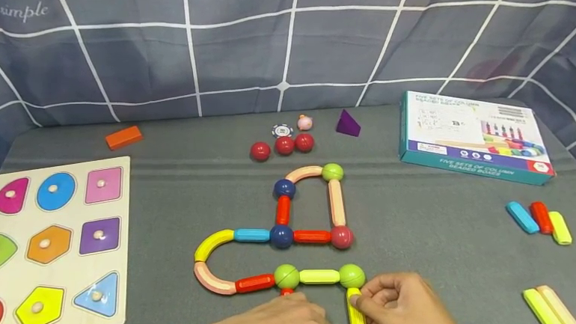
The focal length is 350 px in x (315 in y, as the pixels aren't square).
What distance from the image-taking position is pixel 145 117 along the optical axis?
2.069 ft

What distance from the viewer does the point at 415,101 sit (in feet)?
2.199

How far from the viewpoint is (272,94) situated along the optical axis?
646 millimetres

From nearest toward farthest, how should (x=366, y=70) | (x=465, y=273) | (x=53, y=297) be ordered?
(x=53, y=297) < (x=465, y=273) < (x=366, y=70)

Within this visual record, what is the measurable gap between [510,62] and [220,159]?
0.560 m

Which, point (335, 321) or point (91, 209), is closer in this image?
point (335, 321)

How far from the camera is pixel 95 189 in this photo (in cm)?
53.8

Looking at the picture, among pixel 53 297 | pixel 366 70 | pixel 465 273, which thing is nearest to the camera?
pixel 53 297

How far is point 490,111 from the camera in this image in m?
0.671

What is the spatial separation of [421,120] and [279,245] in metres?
0.360

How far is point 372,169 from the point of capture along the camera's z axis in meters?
0.616

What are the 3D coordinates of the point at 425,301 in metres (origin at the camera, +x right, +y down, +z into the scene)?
(0.149, 0.170, 0.411)

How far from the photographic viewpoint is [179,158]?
0.589 meters

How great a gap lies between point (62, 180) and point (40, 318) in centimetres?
23.1

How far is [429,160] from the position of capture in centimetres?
61.1

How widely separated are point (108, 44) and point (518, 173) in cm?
67.9

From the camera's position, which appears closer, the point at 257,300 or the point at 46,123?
the point at 257,300

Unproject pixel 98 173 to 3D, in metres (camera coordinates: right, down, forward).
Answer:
(-0.320, 0.022, 0.556)

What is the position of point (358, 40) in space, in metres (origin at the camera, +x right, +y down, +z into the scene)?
(0.112, -0.219, 0.559)

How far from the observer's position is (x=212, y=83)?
0.588m

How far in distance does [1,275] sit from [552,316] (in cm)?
71.2

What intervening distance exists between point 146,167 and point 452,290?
0.497 meters
